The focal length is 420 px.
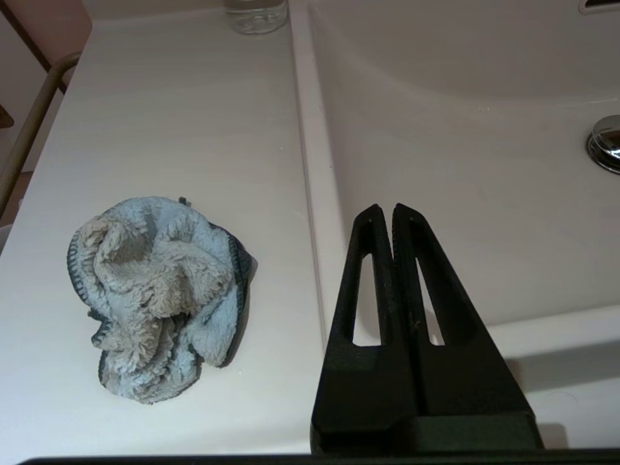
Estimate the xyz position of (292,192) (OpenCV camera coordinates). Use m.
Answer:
(-0.012, -0.030, 0.328)

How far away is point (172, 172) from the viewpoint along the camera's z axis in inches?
14.05

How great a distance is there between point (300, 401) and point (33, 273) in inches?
8.23

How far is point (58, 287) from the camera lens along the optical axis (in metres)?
0.30

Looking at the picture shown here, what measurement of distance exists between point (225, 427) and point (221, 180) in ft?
0.62

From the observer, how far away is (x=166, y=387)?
0.760ft

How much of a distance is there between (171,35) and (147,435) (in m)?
0.43

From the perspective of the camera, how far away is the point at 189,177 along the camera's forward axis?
35.2 centimetres

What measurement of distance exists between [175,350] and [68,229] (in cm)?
15.6

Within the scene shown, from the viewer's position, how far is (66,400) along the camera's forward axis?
0.24 meters

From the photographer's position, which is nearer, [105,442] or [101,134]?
[105,442]

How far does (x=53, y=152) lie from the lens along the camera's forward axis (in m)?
0.39

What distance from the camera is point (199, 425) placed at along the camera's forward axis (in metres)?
0.23

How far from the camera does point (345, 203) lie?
0.830 feet

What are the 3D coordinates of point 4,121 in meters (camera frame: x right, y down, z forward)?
(-0.445, -0.163, 0.662)

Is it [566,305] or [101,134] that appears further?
[101,134]
